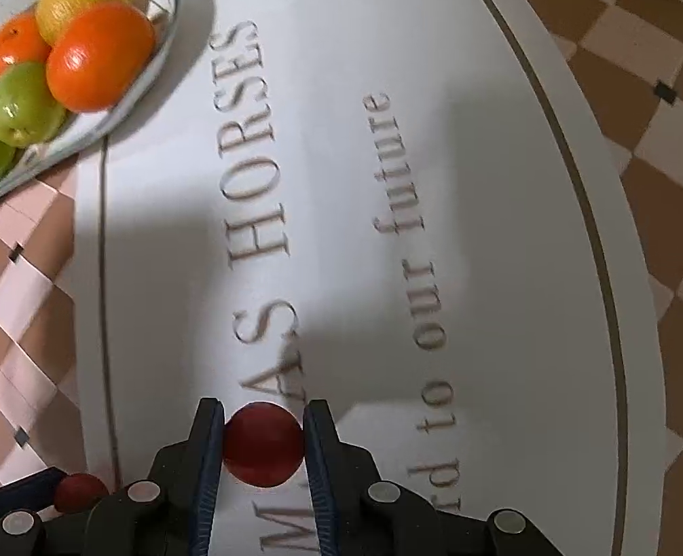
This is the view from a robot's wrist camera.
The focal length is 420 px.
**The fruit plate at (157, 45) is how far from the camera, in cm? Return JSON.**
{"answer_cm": 18.0}

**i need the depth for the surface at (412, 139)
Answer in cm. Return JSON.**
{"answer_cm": 16.8}

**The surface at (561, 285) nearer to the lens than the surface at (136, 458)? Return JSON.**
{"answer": true}

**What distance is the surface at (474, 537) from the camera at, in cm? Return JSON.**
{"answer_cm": 6.7}

